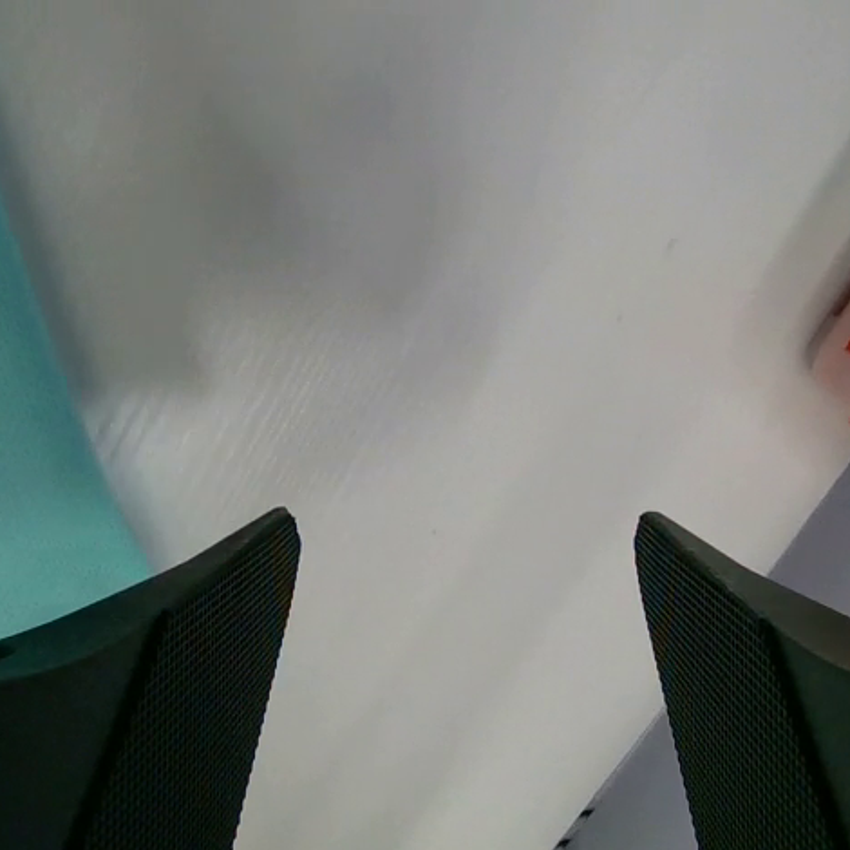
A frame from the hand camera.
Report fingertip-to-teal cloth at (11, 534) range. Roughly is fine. 4 inches
